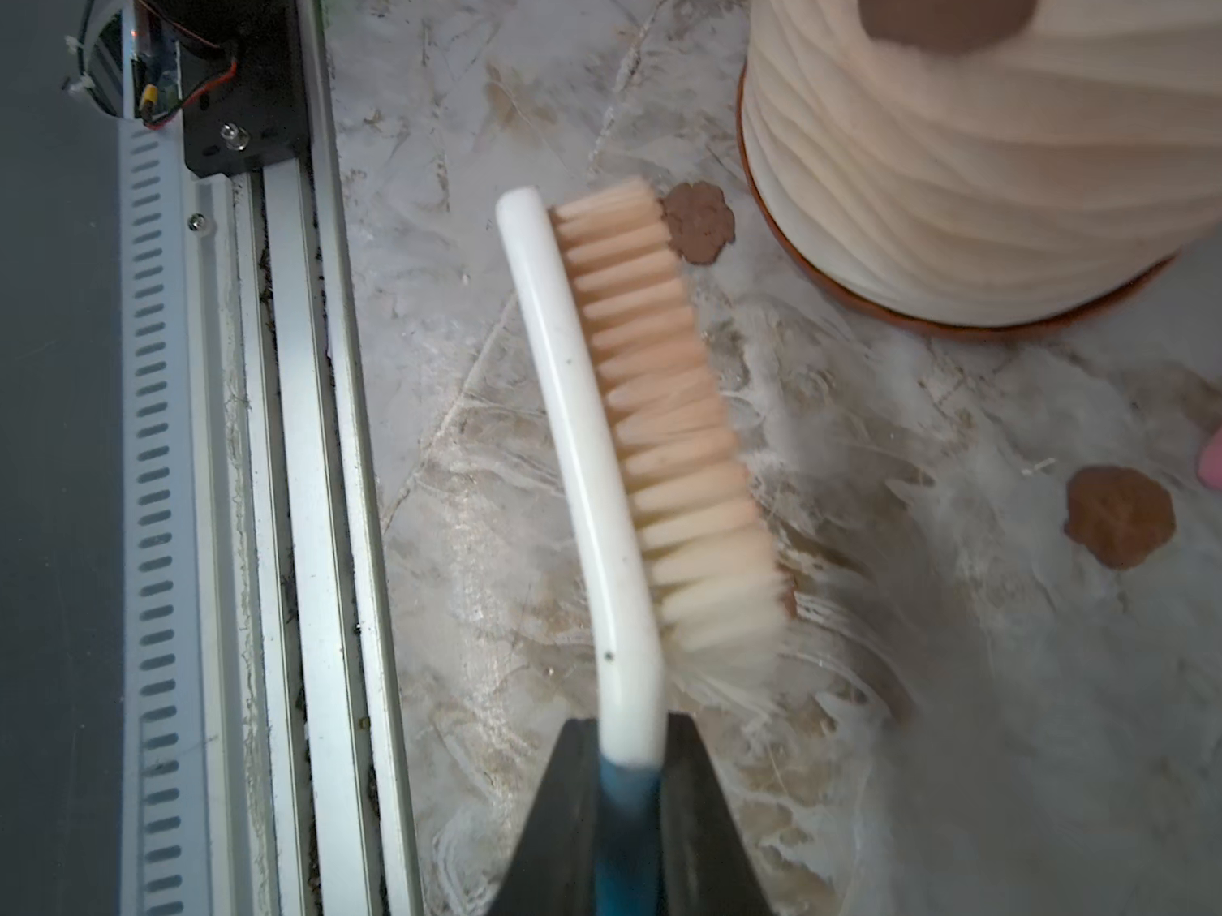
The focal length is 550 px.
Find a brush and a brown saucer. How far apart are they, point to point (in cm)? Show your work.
Brush: pixel (677, 548), depth ≈ 9.0 cm
Brown saucer: pixel (1050, 324), depth ≈ 24.1 cm
Offset in the image plane ≈ 18.8 cm
Depth offset = 24.1 - 9.0 = 15.1 cm
Straight-line distance = sqrt(offset in the image plane^2 + depth offset^2) = sqrt(18.8^2 + 15.1^2) = 24.1 cm
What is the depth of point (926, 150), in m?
0.157
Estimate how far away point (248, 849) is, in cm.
24.2
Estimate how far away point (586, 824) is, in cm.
7.0
